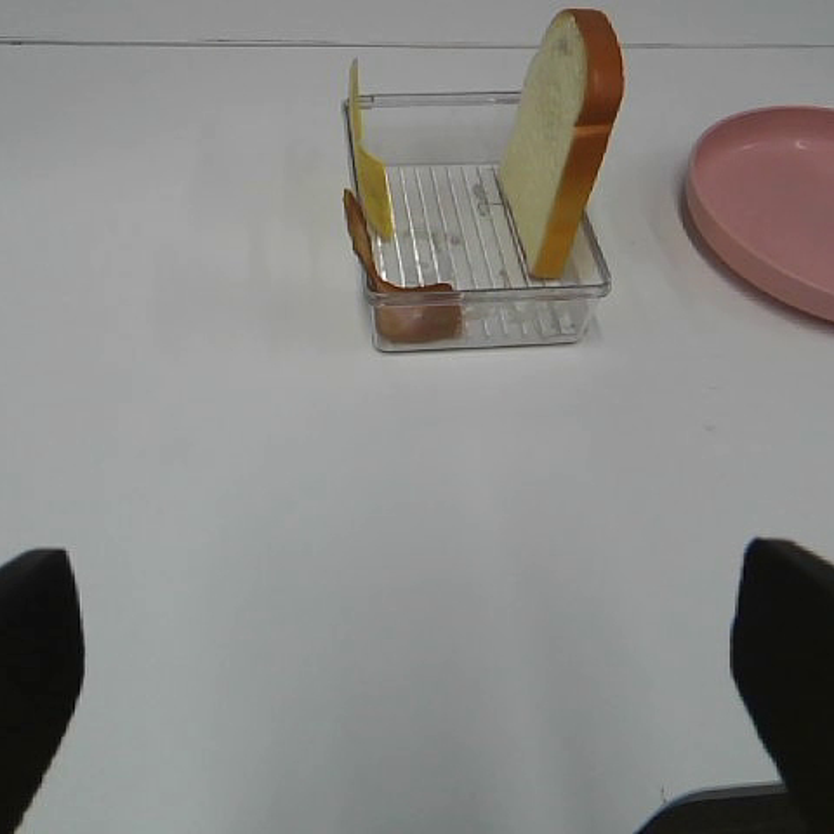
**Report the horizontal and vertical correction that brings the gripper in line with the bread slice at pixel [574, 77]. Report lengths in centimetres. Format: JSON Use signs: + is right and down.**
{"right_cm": 9.4, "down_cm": -6.0}

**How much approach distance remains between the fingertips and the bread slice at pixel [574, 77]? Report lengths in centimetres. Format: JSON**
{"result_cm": 38.2}

